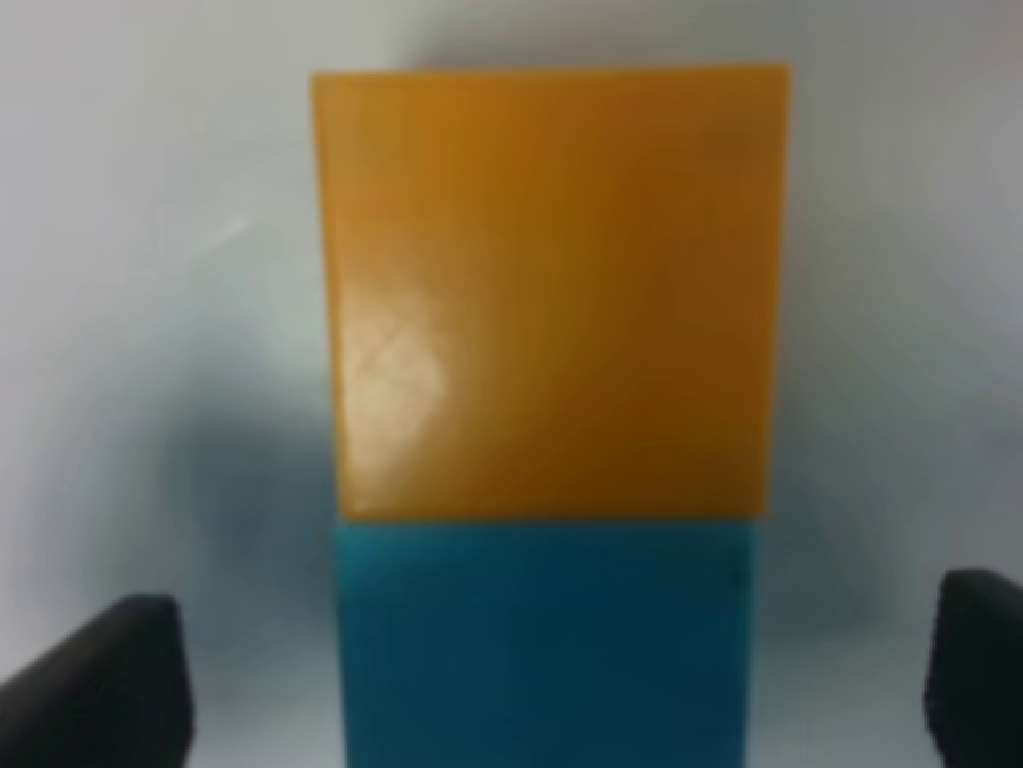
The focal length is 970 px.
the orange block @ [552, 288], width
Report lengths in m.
About 0.043 m.
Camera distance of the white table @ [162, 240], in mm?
About 130 mm.
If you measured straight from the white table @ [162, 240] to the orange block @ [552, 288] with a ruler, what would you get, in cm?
About 6.2 cm.
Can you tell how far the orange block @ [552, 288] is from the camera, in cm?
About 9.5 cm.
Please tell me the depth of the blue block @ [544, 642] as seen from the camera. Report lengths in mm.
About 103 mm.
